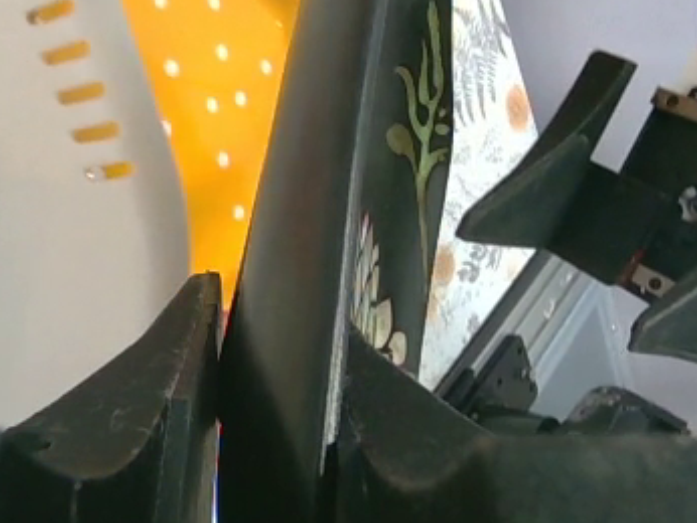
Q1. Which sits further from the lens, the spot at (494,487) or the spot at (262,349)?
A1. The spot at (262,349).

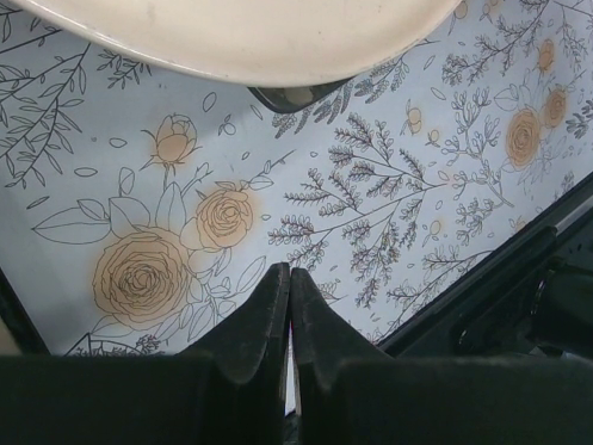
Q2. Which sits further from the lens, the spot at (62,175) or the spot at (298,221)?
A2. The spot at (298,221).

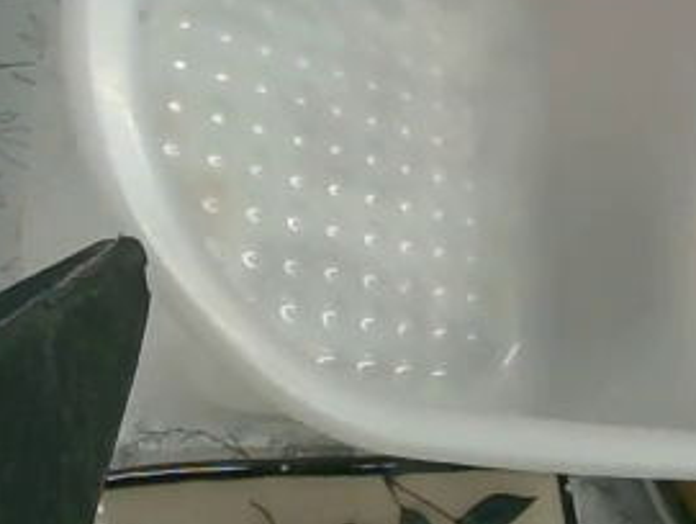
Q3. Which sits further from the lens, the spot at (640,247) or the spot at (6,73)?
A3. The spot at (640,247).

